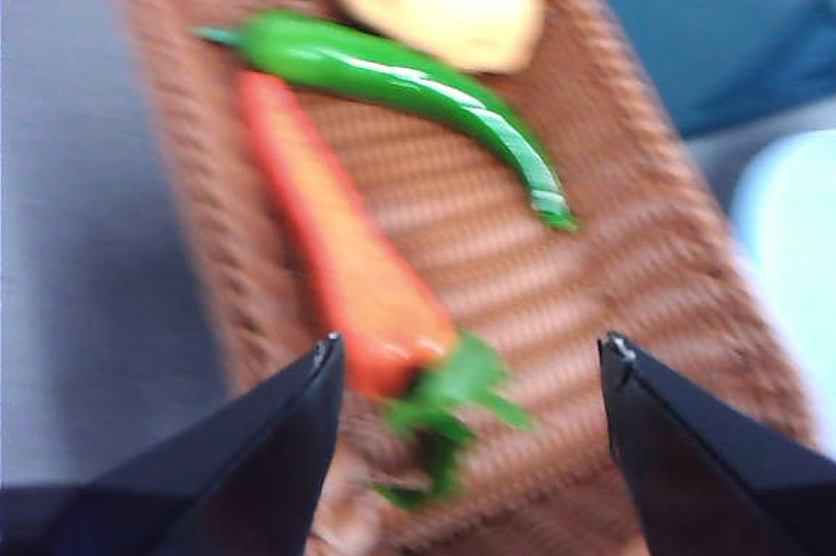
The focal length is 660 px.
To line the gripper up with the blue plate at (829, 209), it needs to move 8.0 inches right.
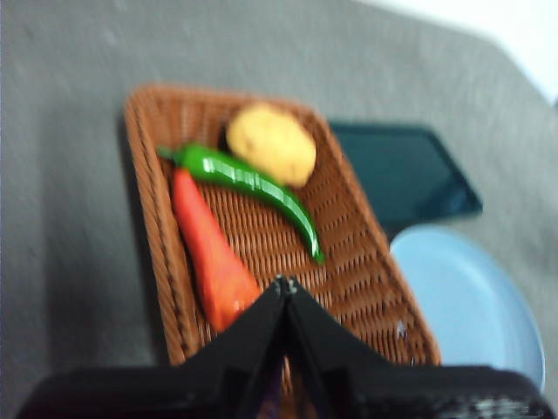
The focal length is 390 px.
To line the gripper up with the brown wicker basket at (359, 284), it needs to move 2.5 inches right.
